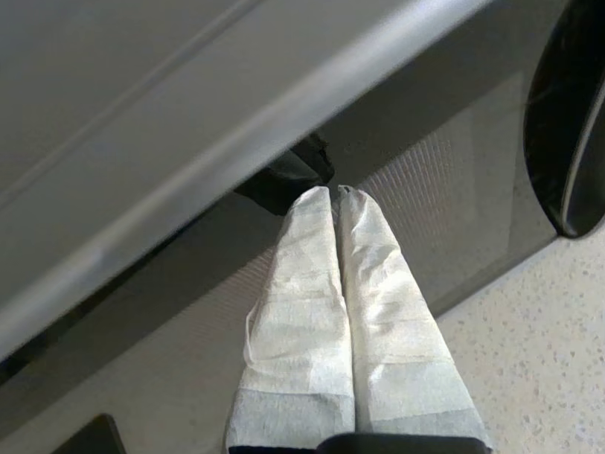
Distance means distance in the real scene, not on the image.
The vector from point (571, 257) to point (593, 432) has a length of 4 in.
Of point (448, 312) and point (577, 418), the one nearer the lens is point (577, 418).
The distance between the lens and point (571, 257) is 12 in.
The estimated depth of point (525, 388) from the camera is 12 in.
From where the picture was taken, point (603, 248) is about 12 in away.
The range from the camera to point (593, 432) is 11 in.
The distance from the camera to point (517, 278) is 13 in.
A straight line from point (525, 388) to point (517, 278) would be 3 in long.
